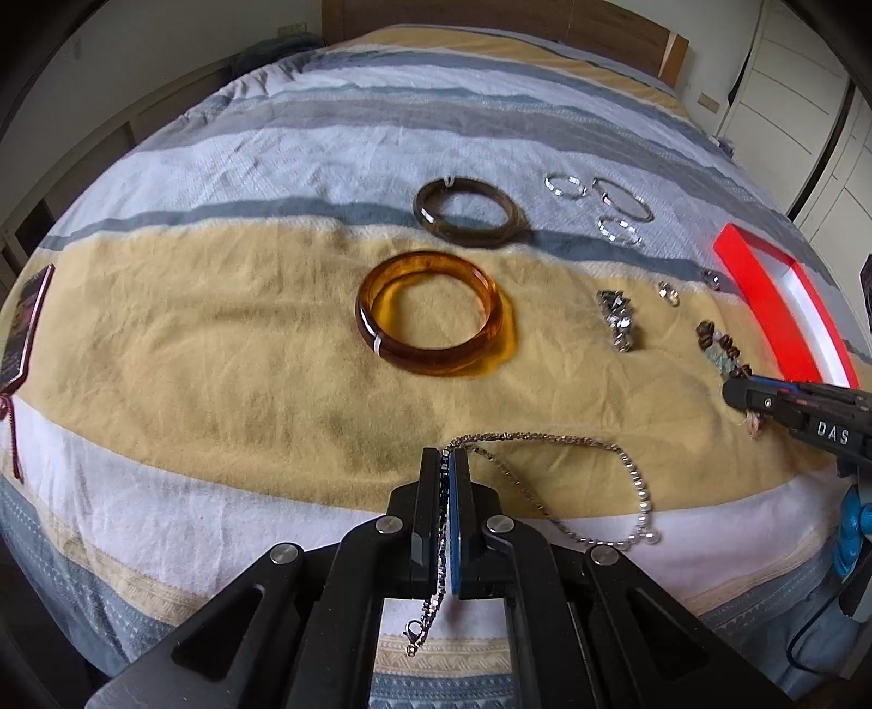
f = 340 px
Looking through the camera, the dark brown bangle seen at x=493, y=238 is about 203 mm away.
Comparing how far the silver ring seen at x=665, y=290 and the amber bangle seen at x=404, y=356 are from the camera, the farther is the silver ring.
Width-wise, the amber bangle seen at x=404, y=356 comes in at 72 mm.
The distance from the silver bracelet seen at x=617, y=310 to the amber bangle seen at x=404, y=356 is 134 mm.
